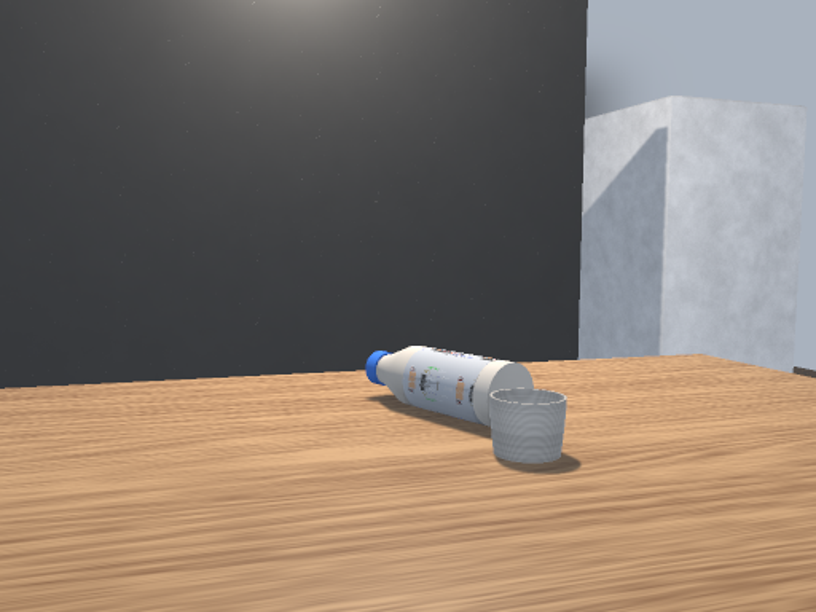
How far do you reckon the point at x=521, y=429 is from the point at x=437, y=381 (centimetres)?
12.0

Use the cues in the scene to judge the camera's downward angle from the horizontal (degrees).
5

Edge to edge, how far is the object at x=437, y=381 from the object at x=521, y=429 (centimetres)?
2.5

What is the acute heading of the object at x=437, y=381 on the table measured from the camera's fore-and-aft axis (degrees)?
40

